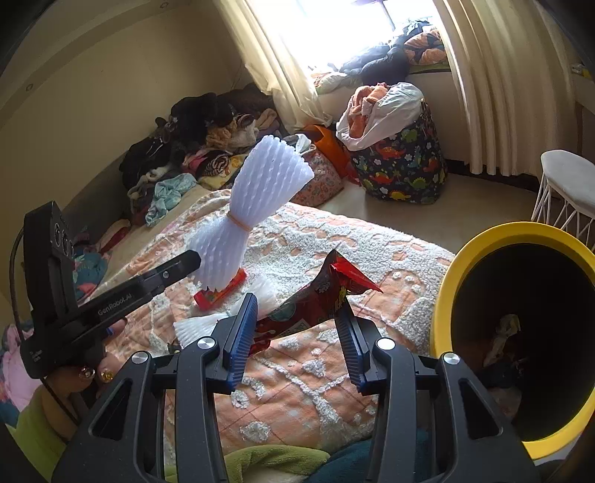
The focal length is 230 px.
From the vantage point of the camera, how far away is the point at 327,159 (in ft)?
4.864

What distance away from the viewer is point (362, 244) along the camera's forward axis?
315mm

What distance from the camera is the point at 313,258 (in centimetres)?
34.1

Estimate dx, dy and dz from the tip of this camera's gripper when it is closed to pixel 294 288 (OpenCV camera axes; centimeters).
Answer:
(-0.3, 2.4, 17.4)

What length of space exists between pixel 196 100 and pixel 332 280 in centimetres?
192.7

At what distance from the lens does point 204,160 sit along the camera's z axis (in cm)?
155.6

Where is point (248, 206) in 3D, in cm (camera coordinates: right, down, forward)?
(-3.9, -3.1, 18.4)

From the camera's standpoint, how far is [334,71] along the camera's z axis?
1440mm

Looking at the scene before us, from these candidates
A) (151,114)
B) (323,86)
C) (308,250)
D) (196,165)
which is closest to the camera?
(308,250)

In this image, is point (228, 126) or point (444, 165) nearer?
point (444, 165)

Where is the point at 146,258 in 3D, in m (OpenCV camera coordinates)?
(-0.505, 0.048, 0.650)

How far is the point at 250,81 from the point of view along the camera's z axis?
172.9 centimetres

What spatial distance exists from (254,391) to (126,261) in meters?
1.096

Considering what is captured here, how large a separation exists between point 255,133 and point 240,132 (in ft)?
0.400

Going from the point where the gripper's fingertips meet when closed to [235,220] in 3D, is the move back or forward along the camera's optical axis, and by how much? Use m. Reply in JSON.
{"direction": "forward", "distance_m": 0.058}

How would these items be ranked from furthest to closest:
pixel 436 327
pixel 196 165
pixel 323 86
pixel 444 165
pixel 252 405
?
pixel 196 165 > pixel 323 86 > pixel 444 165 > pixel 252 405 > pixel 436 327

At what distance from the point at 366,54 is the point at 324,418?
65.30 inches

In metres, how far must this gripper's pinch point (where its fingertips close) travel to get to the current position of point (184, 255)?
0.110

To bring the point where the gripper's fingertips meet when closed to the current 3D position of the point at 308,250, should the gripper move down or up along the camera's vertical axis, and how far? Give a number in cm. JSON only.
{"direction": "up", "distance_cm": 2.7}

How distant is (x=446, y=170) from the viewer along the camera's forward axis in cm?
103.0

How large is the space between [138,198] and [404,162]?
167.7cm

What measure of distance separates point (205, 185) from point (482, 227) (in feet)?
5.728

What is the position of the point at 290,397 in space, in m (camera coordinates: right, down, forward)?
(-0.006, 0.151, 0.187)

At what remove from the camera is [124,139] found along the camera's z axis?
5.327ft

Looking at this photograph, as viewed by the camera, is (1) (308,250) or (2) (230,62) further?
(2) (230,62)

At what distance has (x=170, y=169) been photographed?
1467 mm

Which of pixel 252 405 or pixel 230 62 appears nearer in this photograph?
pixel 252 405
